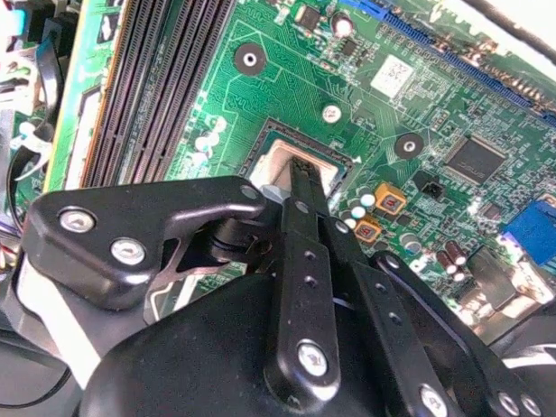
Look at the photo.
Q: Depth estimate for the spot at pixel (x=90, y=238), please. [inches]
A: about 2.7 inches
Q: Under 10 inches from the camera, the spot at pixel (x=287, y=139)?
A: yes
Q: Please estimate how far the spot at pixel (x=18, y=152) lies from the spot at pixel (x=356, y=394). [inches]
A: about 6.2 inches
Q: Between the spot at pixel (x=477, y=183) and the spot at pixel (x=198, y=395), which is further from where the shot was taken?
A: the spot at pixel (x=477, y=183)
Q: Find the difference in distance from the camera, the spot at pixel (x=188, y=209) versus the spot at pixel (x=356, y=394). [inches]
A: about 0.9 inches
